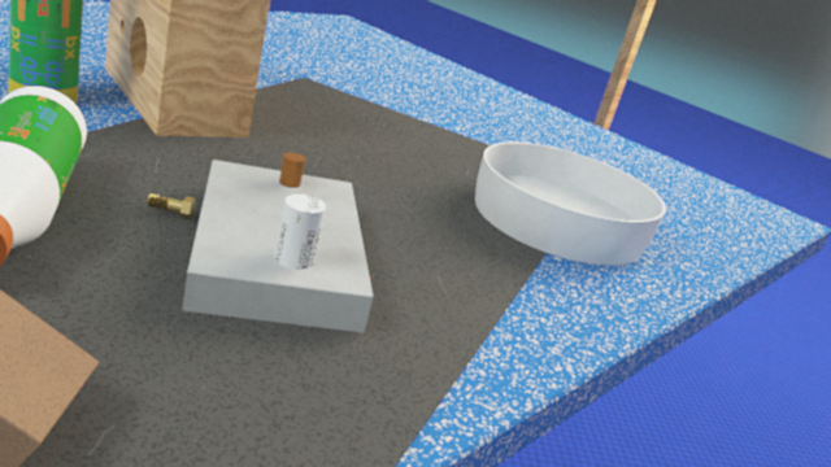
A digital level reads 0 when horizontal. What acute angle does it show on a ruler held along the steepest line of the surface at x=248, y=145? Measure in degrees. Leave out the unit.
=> 0
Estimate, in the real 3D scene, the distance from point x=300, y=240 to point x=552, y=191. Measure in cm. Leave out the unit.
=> 32.1
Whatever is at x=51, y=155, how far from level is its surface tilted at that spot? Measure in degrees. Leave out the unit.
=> 49
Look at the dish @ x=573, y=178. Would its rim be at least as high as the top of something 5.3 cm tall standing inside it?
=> Nope
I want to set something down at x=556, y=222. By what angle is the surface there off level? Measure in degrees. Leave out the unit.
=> 88
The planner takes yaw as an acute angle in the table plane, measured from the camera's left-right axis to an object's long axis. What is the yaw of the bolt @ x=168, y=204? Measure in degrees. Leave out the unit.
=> 0
